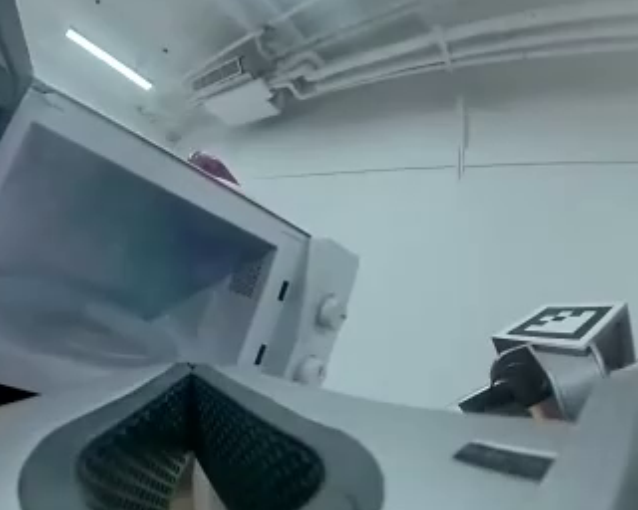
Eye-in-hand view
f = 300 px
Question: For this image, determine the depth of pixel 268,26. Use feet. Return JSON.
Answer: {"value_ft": 7.2}

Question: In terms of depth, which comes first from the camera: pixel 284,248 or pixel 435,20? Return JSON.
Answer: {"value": "pixel 284,248"}

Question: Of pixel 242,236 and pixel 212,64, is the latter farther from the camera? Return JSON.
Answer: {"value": true}

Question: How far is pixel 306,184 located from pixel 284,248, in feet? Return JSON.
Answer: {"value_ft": 8.0}

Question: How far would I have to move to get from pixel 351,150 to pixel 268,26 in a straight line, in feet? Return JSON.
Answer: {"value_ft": 4.3}

